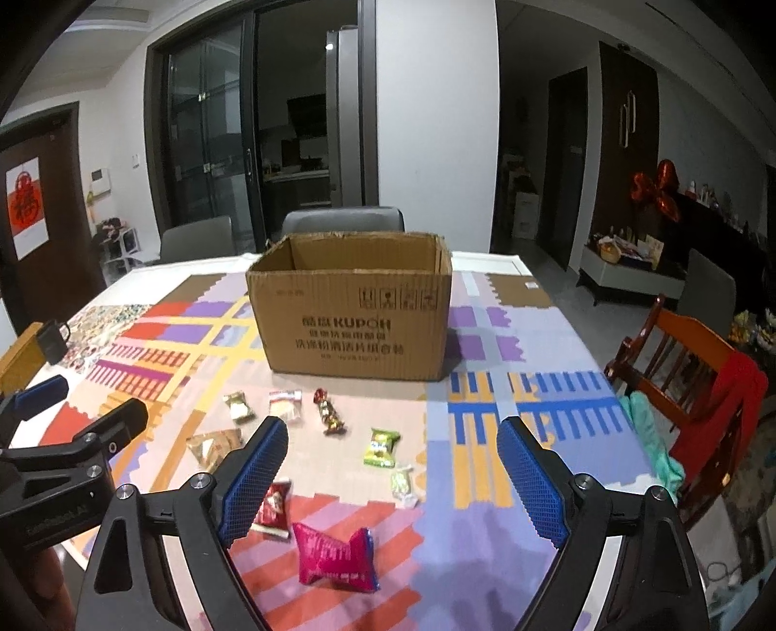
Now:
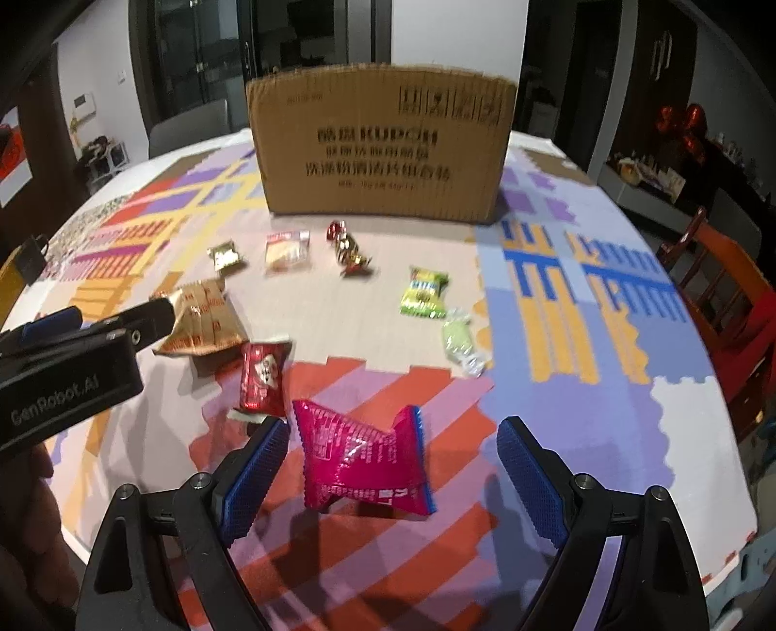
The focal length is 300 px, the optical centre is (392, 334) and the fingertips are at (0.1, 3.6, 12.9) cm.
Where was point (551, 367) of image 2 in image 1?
[471, 498]
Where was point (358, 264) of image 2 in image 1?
[335, 427]
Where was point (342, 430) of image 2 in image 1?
[320, 541]
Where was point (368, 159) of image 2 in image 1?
[341, 340]
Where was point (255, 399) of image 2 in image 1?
[268, 519]
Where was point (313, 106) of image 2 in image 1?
[297, 298]
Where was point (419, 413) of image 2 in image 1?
[369, 532]
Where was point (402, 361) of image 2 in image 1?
[363, 497]
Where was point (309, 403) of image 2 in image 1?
[302, 524]
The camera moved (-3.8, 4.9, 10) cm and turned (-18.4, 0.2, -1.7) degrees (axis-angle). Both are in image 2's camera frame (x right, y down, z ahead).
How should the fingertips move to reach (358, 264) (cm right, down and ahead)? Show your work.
Match in image 1: (335, 427)
Lens distortion: too large to triangulate
Depth ≈ 22.2 cm
Right of the camera = (x - centre x) · depth / focal length = (358 - 392) · 22.2 / 300 = -2.5 cm
Down from the camera = (y - centre y) · depth / focal length = (264 - 334) · 22.2 / 300 = -5.2 cm
From the fingertips = (right, down, depth) - fingertips = (-2.5, -5.2, 22.2) - (0.1, 3.6, 12.9) = (-2.6, -8.8, 9.3) cm
Would the fingertips close on that exact spot? no
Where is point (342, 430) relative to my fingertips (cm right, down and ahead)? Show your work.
Match in image 1: (320, 541)
Lens distortion: too large to triangulate
Depth ≈ 12.8 cm
Right of the camera ≈ -2.2 cm
Down from the camera ≈ 4.3 cm
From the fingertips = (right, down, depth) - fingertips = (-2.2, 4.3, 12.8) - (0.1, 3.6, 12.9) = (-2.3, 0.7, -0.1) cm
Would the fingertips close on that exact spot? maybe
